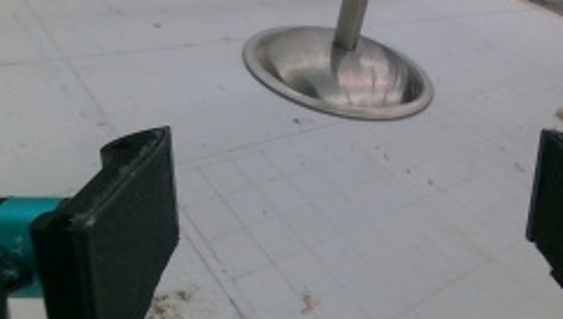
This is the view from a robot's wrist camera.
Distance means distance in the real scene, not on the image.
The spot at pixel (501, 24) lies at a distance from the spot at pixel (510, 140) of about 11 inches.
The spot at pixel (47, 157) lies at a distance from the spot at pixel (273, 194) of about 4 inches.
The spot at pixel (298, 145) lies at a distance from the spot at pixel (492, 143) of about 6 inches.
